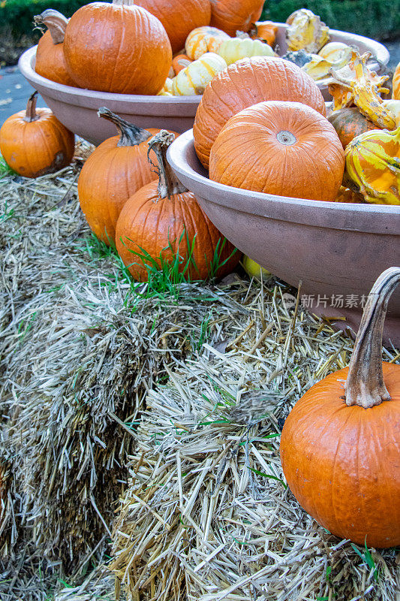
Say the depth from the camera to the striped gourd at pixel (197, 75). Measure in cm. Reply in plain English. The striped gourd at pixel (197, 75) sits 154.5 cm from the camera.
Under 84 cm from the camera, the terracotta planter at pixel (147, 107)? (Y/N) N.
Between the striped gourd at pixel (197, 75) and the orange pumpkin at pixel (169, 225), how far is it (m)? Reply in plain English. Between the orange pumpkin at pixel (169, 225) and the striped gourd at pixel (197, 75), the distance is 0.398 m.
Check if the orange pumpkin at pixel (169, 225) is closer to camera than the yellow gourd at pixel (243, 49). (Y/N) Y.
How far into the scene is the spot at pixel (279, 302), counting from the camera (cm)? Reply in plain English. The spot at pixel (279, 302) lies at roughly 126.4 cm from the camera.
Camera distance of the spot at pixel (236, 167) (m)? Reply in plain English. Looking through the camera, the spot at pixel (236, 167) is about 1.134 m away.
